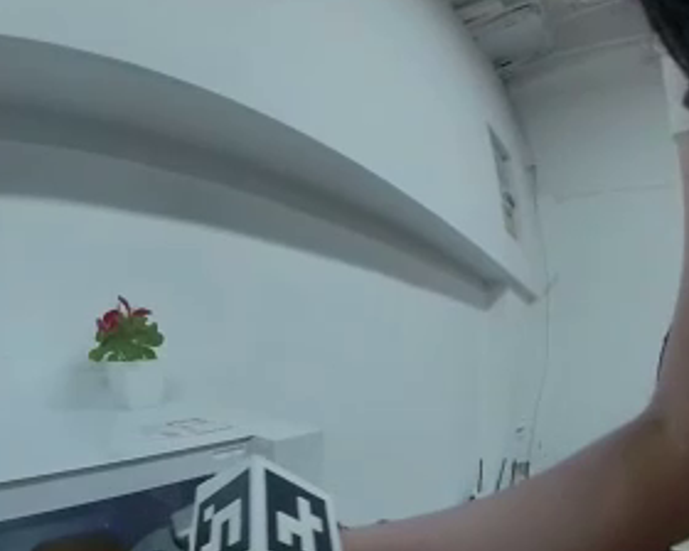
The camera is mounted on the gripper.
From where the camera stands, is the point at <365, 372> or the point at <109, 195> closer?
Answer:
point at <109, 195>
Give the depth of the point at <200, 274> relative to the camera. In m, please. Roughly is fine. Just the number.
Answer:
0.68
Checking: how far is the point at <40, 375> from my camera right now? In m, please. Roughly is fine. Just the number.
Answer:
0.40
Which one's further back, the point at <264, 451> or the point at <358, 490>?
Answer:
point at <358, 490>
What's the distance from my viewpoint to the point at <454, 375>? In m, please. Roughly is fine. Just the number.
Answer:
1.65
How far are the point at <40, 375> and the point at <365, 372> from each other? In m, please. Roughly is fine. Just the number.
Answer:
0.86
